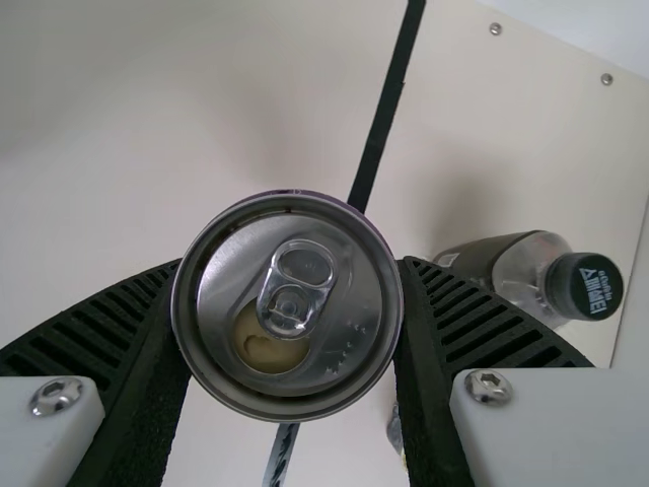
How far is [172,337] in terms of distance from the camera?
9.1cm

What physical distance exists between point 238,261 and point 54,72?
13.95 inches

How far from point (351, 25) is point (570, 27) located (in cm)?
23.0

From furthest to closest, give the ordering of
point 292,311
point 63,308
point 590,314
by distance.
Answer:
point 63,308, point 590,314, point 292,311

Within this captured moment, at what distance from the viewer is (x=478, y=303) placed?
3.61 inches

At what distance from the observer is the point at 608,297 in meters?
0.229

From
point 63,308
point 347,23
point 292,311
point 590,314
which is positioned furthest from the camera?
point 347,23

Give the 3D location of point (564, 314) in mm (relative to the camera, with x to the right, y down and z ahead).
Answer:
(143, 43, 236)

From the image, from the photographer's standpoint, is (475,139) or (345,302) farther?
(475,139)

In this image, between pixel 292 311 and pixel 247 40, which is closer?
pixel 292 311

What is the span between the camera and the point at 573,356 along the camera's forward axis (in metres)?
0.073

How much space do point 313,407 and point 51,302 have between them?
0.323 m

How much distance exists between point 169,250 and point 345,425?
0.727 feet

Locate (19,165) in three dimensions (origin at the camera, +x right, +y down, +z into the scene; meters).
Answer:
(-0.254, -0.064, 0.327)

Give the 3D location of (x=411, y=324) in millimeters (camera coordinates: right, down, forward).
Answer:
(19, 18, 89)

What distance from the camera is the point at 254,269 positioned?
0.094m

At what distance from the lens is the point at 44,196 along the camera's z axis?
329 millimetres

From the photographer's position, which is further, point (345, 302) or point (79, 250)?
point (79, 250)

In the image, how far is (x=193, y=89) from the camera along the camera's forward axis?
1.167ft

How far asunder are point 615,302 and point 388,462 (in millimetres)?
242

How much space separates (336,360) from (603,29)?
48.0 centimetres

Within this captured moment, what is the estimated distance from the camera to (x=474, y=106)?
40.3 cm

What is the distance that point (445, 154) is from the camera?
0.394 metres
